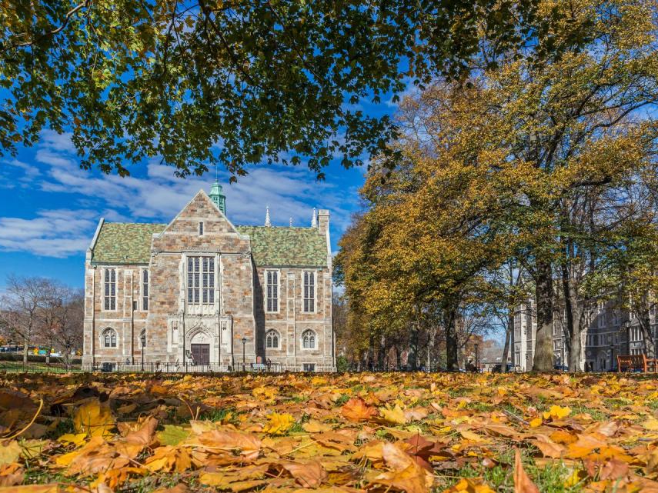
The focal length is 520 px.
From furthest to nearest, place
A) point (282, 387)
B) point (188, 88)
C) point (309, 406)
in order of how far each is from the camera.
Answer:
point (188, 88) > point (282, 387) > point (309, 406)

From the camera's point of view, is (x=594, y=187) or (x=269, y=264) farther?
(x=269, y=264)

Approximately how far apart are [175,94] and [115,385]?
6655 mm

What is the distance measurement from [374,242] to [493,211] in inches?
537

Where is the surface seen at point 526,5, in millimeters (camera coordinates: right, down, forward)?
(2852, -3478, 7591)

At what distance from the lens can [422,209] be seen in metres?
19.7

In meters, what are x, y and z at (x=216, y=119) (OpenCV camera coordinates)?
(-2.05, -2.31, 9.40)

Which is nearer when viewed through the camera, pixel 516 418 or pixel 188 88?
pixel 516 418

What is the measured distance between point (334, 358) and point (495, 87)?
32.0m

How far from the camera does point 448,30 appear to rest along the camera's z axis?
792cm

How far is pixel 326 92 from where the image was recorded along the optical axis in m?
8.28

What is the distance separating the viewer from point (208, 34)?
822 cm

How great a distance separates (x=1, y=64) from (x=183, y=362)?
30276mm

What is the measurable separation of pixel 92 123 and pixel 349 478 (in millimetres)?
10469

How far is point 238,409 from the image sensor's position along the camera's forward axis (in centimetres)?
367

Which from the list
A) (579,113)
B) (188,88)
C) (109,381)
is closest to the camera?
(109,381)

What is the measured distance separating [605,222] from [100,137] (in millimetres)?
26571

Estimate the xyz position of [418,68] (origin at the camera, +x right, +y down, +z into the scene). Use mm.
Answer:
(1501, -2995, 8806)

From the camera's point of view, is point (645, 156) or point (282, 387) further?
point (645, 156)

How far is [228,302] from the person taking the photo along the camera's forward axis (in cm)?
3979

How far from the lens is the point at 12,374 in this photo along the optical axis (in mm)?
8859

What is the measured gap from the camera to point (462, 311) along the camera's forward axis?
31545 mm

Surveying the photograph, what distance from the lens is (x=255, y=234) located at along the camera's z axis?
49255 millimetres
